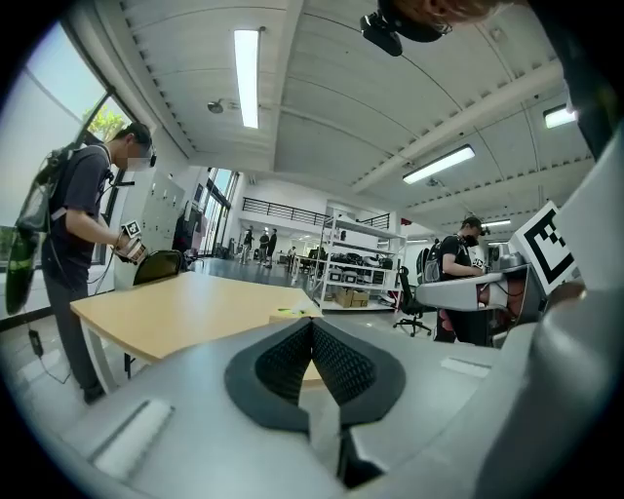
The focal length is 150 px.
Which is farther away in this picture, the point at (214, 196) or the point at (272, 301)? Reply in plain English.
Probably the point at (214, 196).
Which is farther away in this picture, the point at (367, 260) or the point at (233, 306)? Reply in plain English.
Probably the point at (367, 260).
Which is farther away in this picture, the point at (395, 282) or the point at (232, 237)? Reply in plain English.
Probably the point at (232, 237).
From this vantage point, how far off is the point at (419, 143)? Report lengths in meters. Reply in plain English.
I'd say 1.39 m.
Judging from the image, how far is the point at (232, 237) from the point at (214, 196)? Report lengths in meters. Reply in plain English.
Straight line: 1.46 m.
Judging from the image, how far is the point at (419, 143) from the point at (367, 260)? Report lengths in meters. Reply in plain English.
2.13 m or so.
